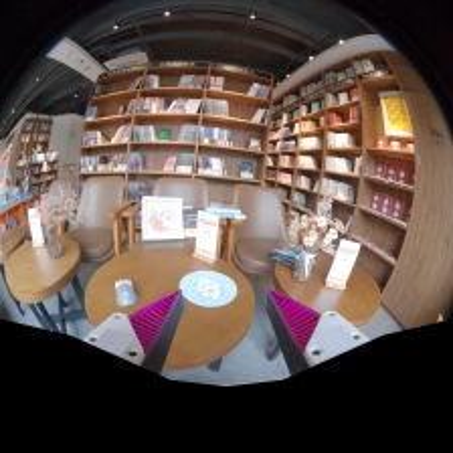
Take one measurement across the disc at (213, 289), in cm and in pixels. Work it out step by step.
Physical span ≈ 19.9 cm
Edges: (180, 289), (237, 289)
Span in pixels = 237 - 180 = 57 px
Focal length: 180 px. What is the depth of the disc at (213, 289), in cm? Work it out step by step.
Distance = focal length × physical span / span in pixels = 180 × 19.9 / 57 = 62.8 cm
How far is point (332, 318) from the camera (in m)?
0.087
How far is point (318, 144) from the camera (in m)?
2.362
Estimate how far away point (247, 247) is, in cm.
120.4
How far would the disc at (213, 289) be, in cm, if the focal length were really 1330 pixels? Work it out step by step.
Distance = focal length × physical span / span in pixels = 1330 × 19.9 / 57 = 464.3 cm
